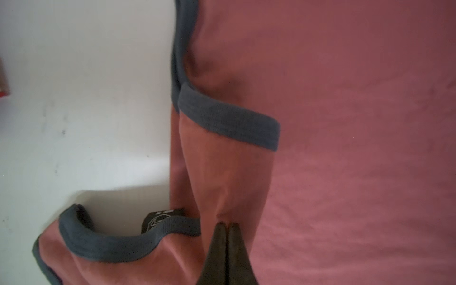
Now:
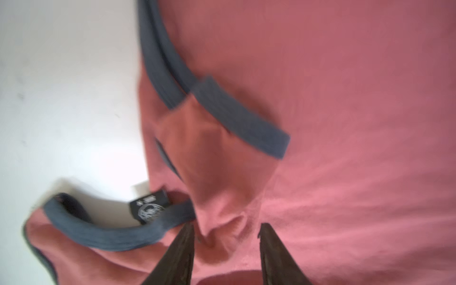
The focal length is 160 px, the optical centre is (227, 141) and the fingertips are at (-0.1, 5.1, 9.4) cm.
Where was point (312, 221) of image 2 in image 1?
[313, 253]
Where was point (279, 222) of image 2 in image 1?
[284, 252]
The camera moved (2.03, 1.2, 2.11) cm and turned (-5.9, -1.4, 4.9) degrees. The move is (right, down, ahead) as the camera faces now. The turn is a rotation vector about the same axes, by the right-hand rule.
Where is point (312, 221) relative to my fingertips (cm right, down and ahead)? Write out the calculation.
Match in image 1: (313, 253)
Lens distortion: small
With the camera's turn undone = (313, 253) rotated by (5.9, 1.4, -4.9) degrees = (321, 224)
Disparity in x = 321 - 312 = 9 px, too small to triangulate
Depth by eye ≈ 13.8 cm
Right of the camera ≈ 7.4 cm
Down from the camera ≈ 6.5 cm
Offset = (right, down, depth) - fingertips = (7.4, 6.5, 13.8) - (-0.1, 5.1, 9.4) = (7.5, 1.4, 4.4) cm
Between the fingers? no
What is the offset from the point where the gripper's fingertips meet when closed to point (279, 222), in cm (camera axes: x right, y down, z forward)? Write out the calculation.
Match in image 1: (284, 252)
Lens distortion: small
With the camera's turn undone = (284, 252) rotated by (5.9, 1.4, -4.9) degrees = (293, 225)
Disparity in x = 293 - 279 = 14 px
Pixels from centre = 293 - 227 = 66 px
Depth = (focal length * move right - pixels from centre * move ahead) / disparity = (160 * 2.03 - 66 * 2.11) / 14 = (324.8 - 139.26) / 14 = 185.54 / 14 = 13.3 cm
Right of the camera ≈ 4.4 cm
Down from the camera ≈ 6.4 cm
Offset = (right, down, depth) - fingertips = (4.4, 6.4, 13.3) - (-0.1, 5.1, 9.4) = (4.5, 1.3, 3.9) cm
Between the fingers? no
